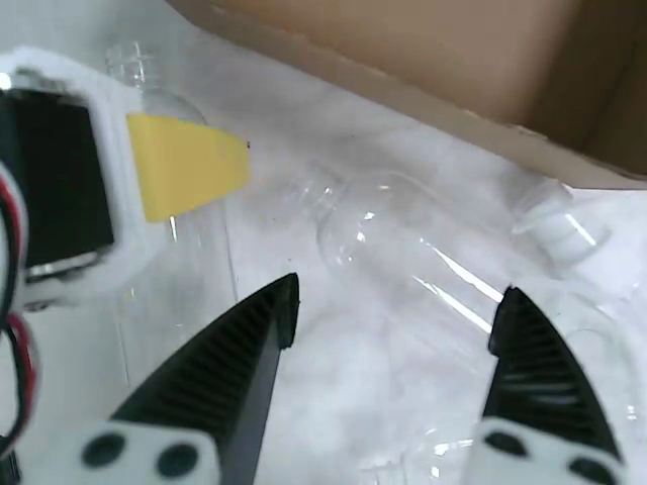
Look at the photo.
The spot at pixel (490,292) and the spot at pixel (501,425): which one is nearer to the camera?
the spot at pixel (501,425)
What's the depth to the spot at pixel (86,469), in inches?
2.7 inches
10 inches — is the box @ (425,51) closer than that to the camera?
yes
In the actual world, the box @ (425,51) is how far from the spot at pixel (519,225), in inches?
3.1 inches
